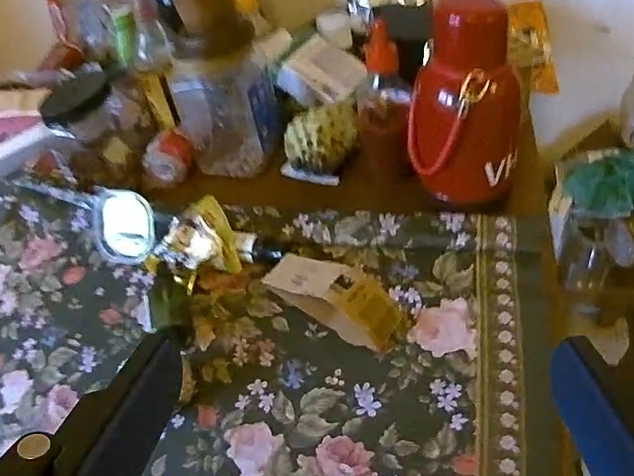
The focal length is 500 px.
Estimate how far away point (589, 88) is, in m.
0.733
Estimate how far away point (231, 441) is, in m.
0.334
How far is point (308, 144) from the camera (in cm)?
50.3
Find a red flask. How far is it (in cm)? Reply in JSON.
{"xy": [463, 122], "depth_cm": 39.8}
